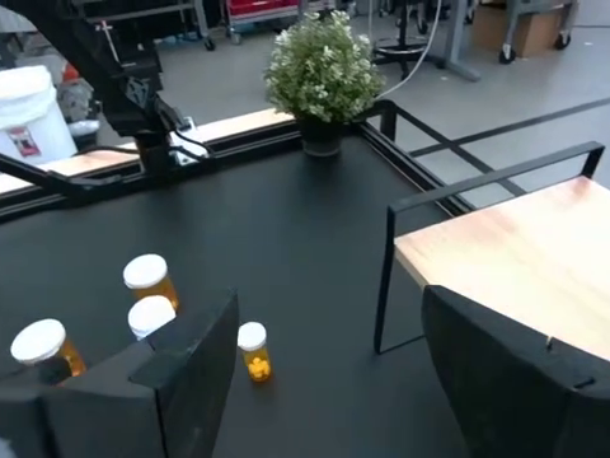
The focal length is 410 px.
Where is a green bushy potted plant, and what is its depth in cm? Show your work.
Location: (323, 78)
Opposite edges: (289, 28), (353, 118)
Span in pixels = sqrt((353 - 289)**2 + (118 - 28)**2) = 110 px
True span ~ 16.1 cm
Depth = focal length * true span / span in pixels = 410 * 16.1 / 110 = 60.0 cm
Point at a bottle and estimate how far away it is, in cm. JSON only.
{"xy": [250, 331], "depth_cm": 37.0}
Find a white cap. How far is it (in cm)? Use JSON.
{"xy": [38, 341], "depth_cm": 37.8}
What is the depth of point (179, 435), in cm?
6.6
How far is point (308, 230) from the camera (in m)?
0.565
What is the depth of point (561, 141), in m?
2.263
